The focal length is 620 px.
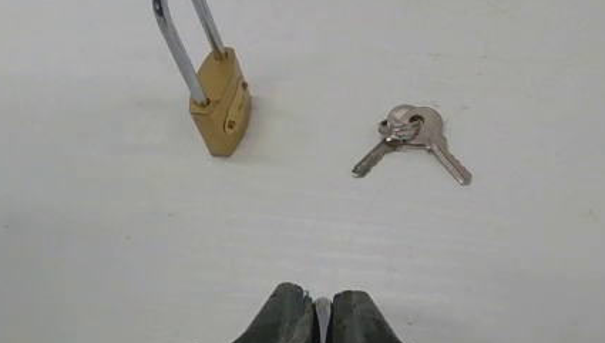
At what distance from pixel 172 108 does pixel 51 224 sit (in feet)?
0.203

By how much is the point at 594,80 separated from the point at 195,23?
0.160 metres

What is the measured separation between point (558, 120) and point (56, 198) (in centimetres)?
18.2

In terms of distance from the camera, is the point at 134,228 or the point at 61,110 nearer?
the point at 134,228

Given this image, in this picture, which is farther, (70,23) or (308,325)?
(70,23)

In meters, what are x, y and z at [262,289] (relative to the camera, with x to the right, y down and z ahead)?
(-0.013, 0.038, 0.194)

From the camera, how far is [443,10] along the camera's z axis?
249 millimetres

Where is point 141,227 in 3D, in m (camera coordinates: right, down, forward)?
(-0.056, 0.020, 0.215)

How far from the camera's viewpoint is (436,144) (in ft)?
0.687

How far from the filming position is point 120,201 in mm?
223

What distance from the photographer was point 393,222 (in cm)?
19.9

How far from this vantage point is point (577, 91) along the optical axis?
21.6cm

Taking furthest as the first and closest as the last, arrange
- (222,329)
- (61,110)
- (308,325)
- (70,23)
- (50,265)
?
1. (70,23)
2. (61,110)
3. (50,265)
4. (222,329)
5. (308,325)

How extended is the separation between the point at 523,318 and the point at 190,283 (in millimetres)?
105

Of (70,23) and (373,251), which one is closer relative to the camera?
(373,251)

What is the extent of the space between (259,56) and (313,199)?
7.3 cm

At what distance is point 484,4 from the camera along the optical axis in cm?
24.7

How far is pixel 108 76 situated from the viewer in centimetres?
26.0

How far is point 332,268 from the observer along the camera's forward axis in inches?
7.64

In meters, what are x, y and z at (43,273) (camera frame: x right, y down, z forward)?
(-0.088, 0.035, 0.211)

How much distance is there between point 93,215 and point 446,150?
126 mm

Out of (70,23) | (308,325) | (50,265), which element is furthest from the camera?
(70,23)

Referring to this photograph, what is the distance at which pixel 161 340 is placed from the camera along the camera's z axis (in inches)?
7.48
